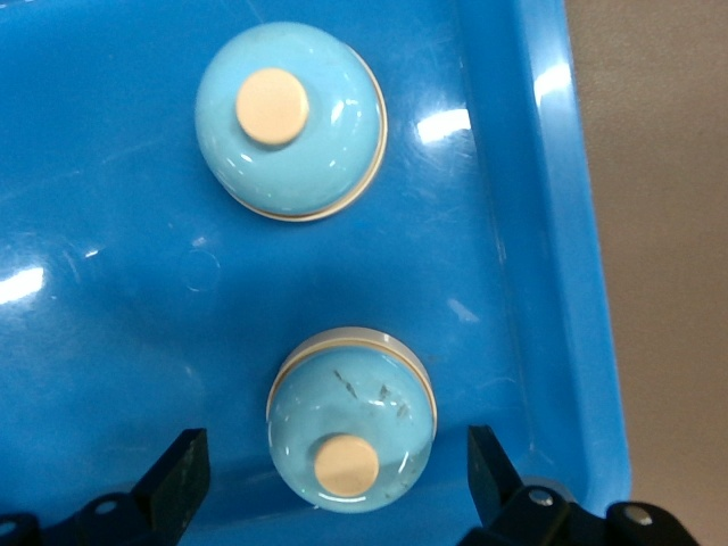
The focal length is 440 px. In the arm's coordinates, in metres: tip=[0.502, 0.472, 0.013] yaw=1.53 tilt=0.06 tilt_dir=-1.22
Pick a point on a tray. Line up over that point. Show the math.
Tray: at (157, 302)
Where the gripper would land: (337, 435)
Offset right in the image ≈ -0.071 m
Offset up in the image ≈ 0.048 m
Image right, in the arm's axes = (cos(yaw), sin(yaw)) = (cos(1.53), sin(1.53)) = (0.041, 0.999)
Image up, in the arm's axes = (-sin(yaw), cos(yaw)) = (-0.999, 0.041)
Move = offset right * image right + offset up * image up = -0.071 * (0.041, 0.999) + 0.048 * (-0.999, 0.041) = (-0.051, -0.069) m
Target = tip + move = (0.502, 0.472) + (-0.051, -0.069) = (0.451, 0.403) m
Distance to move = sqrt((-0.051)^2 + (-0.069)^2) = 0.086 m
Already lined up (within 0.02 m)? 0.086 >= 0.02, so no
